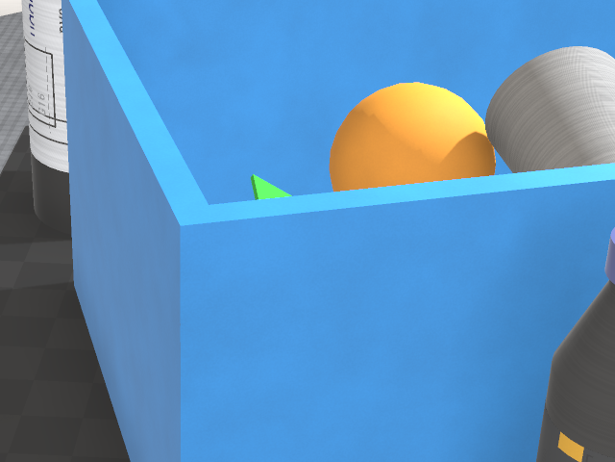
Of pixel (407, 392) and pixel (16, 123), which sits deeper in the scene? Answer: Pixel (16, 123) lies farther out.
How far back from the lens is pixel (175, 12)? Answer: Maybe 66.0 cm.
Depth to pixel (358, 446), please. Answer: The camera is 49.8 cm from pixel (358, 446).
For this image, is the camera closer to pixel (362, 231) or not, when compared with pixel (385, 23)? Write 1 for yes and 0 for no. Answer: 1
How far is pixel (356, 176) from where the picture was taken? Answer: Depth: 61.2 cm.
